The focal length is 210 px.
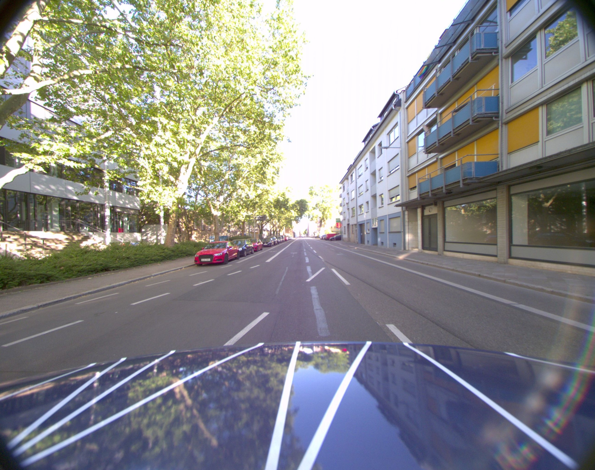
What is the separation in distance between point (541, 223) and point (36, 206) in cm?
3664

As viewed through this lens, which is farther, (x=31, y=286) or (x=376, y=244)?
(x=376, y=244)

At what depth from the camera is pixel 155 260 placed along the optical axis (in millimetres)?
12370

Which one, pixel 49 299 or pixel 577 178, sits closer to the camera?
pixel 49 299

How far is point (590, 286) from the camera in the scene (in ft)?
19.0

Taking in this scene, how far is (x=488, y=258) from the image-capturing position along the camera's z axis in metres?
9.80

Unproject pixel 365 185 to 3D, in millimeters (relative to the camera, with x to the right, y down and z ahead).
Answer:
(8959, -6946, 28100)

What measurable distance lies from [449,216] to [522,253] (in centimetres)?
486

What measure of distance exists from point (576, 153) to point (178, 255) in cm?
1871

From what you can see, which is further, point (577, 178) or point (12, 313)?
point (577, 178)

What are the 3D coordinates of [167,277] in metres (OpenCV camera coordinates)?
(-6.03, 1.87, 9.65)

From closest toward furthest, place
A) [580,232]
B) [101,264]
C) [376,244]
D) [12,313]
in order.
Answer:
[12,313], [101,264], [580,232], [376,244]

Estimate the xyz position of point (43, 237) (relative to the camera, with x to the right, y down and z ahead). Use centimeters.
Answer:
(-1691, 0, 1383)

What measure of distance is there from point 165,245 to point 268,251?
10934 millimetres

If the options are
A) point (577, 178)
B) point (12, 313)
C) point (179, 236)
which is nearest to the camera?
point (12, 313)

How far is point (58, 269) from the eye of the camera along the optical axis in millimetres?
8025

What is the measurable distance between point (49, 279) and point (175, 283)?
3932mm

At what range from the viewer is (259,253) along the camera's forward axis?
70.8ft

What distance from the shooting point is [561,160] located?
6.12 meters

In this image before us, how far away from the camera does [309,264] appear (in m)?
12.0

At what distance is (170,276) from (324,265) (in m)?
7.56

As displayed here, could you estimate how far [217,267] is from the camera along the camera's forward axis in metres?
12.1

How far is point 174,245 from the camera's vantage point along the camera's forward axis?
603 inches
